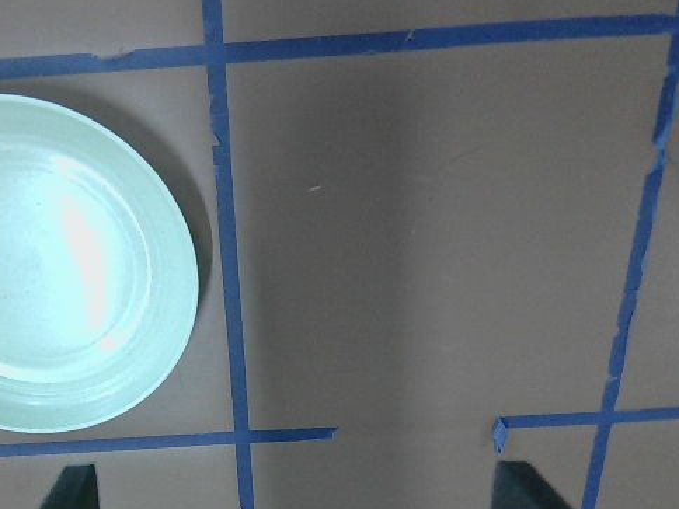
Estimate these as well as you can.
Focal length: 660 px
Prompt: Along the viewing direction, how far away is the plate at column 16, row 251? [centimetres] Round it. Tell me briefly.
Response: Estimated at 37 centimetres.

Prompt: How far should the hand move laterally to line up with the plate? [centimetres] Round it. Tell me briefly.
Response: 15 centimetres left.

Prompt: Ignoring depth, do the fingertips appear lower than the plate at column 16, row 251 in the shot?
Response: Yes.

